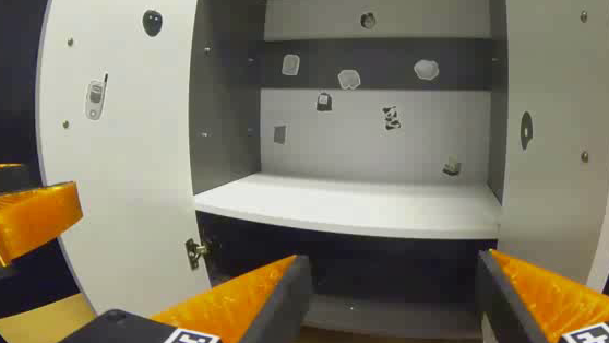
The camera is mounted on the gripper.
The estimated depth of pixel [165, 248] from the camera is 48.2 cm.
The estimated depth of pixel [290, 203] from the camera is 54.9 cm.
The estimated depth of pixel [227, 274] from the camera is 64.7 cm.
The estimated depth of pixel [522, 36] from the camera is 27.4 cm.
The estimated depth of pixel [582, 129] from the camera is 16.1 cm.
